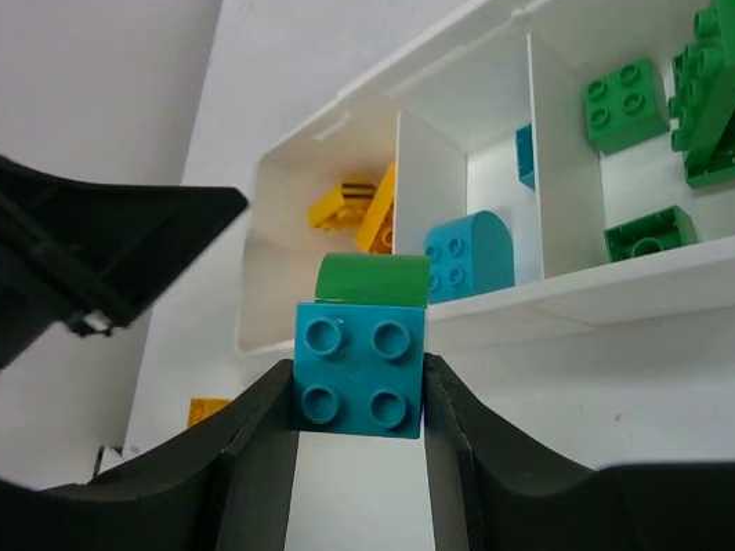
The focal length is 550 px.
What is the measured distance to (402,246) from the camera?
0.290 m

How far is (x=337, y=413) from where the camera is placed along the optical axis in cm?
13.1

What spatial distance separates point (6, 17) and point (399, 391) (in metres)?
0.828

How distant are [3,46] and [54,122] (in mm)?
102

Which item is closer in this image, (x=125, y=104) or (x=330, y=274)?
(x=330, y=274)

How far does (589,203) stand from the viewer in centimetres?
25.4

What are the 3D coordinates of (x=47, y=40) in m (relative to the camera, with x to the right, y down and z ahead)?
(-0.425, -0.312, 0.742)

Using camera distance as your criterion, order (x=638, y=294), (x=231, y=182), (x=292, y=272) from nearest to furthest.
(x=638, y=294) < (x=292, y=272) < (x=231, y=182)

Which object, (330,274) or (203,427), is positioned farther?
(330,274)

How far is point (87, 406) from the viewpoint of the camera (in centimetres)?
76.3

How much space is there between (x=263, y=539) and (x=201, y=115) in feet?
2.519

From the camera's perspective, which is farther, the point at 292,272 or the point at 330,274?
the point at 292,272

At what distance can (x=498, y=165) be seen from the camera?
32.8 cm

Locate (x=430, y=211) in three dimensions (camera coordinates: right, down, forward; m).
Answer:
(0.036, -0.036, 0.311)

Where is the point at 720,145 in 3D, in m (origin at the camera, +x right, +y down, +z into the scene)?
(0.141, -0.052, 0.215)

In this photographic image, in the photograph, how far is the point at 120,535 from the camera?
0.048 metres

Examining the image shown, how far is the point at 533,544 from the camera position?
4.7 centimetres

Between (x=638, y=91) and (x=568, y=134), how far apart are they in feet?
0.115

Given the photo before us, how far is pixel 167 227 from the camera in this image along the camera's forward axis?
259 millimetres

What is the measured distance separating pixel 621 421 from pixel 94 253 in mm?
248

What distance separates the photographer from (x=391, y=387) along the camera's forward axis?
131mm

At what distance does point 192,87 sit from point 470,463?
0.899 m

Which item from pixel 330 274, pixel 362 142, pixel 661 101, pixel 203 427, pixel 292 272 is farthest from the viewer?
pixel 292 272
